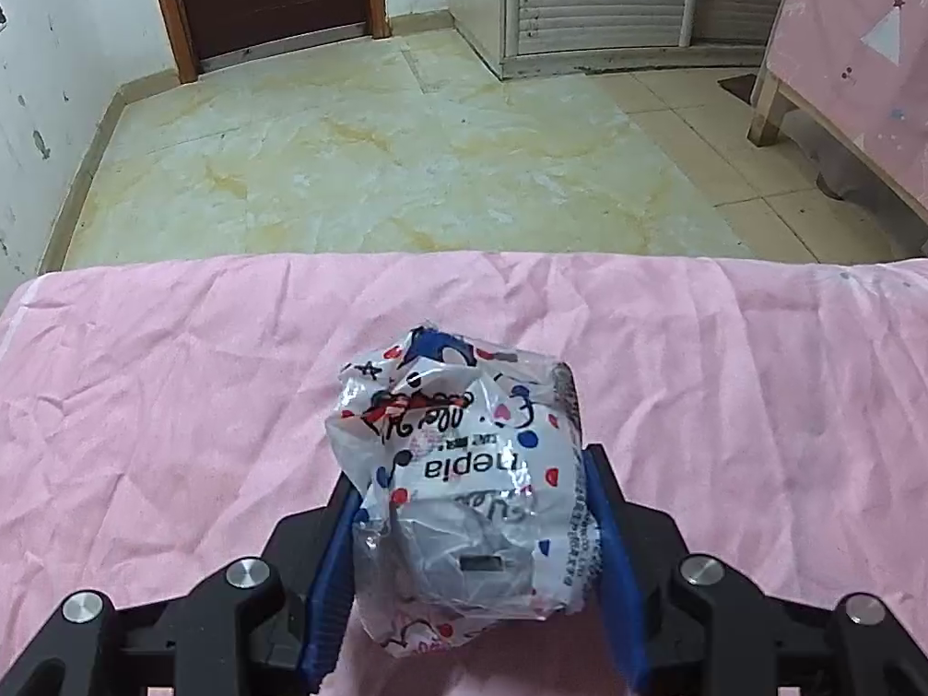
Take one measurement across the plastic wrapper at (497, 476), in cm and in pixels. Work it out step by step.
Actual span ≈ 4.2 cm
Edges: (363, 500), (582, 462)
Span in pixels = √((582 - 363)² + (500 - 462)²) = 222 px
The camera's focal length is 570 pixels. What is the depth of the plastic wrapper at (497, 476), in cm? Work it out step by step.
Depth = focal length · actual span / span in pixels = 570 · 4.2 / 222 = 10.8 cm
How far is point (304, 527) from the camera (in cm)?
9.3
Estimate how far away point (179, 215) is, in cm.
143.0
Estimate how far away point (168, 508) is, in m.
0.130
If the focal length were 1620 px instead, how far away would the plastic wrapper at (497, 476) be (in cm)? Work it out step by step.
Depth = focal length · actual span / span in pixels = 1620 · 4.2 / 222 = 30.6 cm
